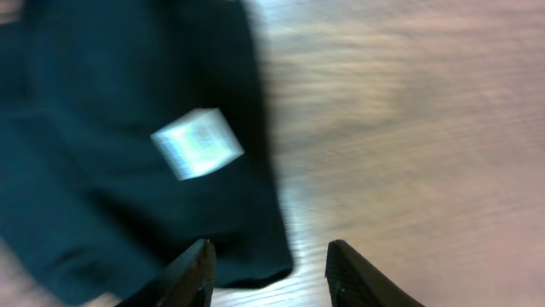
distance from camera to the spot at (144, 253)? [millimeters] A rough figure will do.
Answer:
227
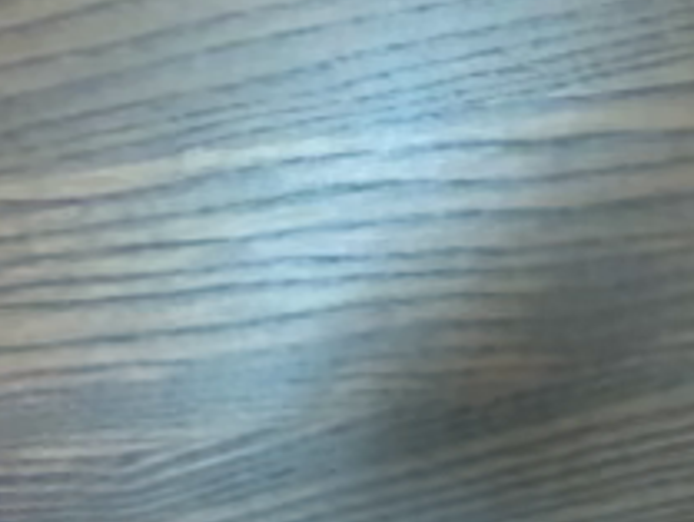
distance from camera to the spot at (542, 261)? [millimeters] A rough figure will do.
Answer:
274
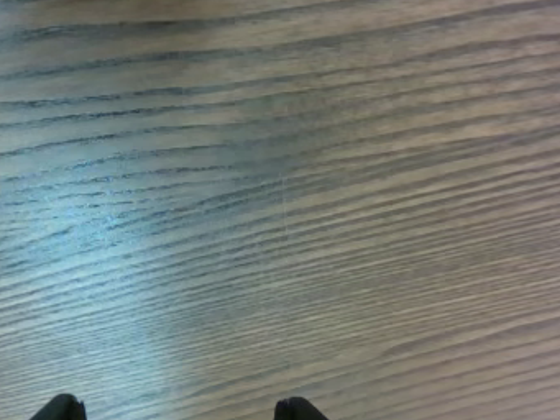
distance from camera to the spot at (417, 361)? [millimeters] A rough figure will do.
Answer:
243
